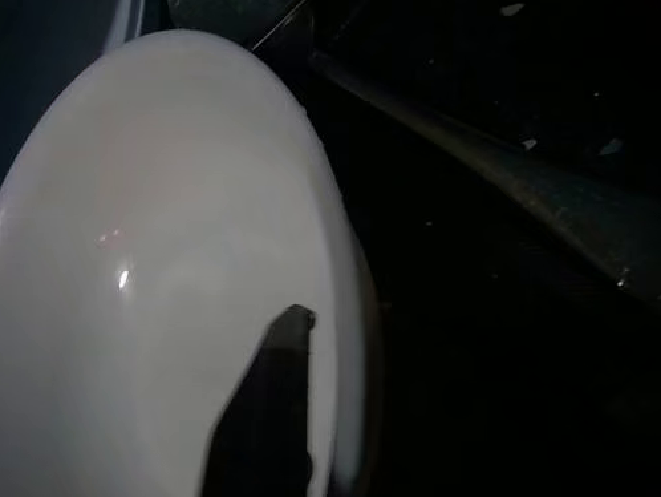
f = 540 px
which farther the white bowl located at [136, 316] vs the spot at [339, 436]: The white bowl located at [136, 316]
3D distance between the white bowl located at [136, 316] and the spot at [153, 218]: 3.4 centimetres
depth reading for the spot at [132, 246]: 17.2 centimetres
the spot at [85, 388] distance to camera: 17.5 centimetres
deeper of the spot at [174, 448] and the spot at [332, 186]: The spot at [174, 448]
